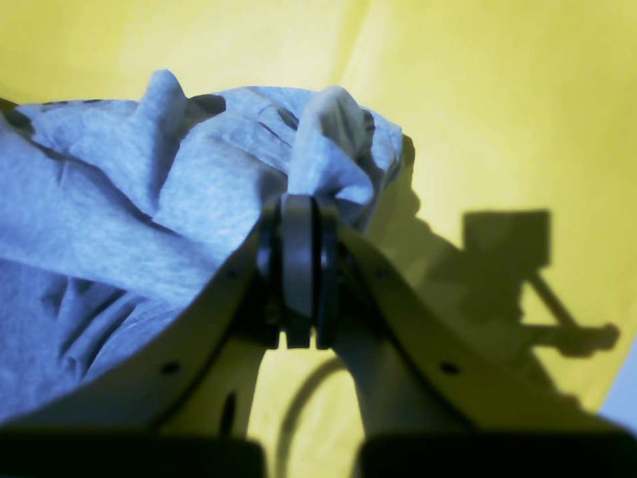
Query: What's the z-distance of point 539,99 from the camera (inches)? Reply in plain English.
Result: The camera is separated from point 539,99 by 7.9 in.
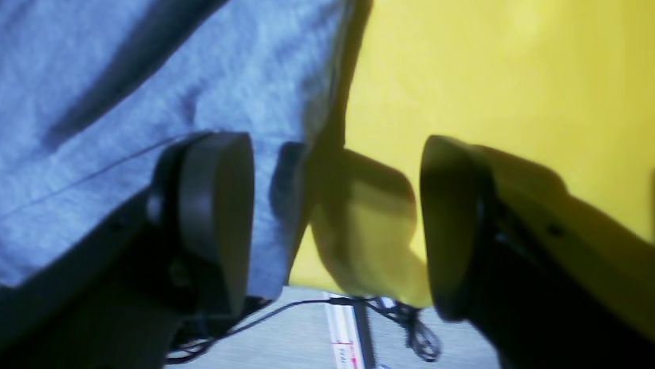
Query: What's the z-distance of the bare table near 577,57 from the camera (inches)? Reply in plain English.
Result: The camera is separated from the bare table near 577,57 by 4.4 in.
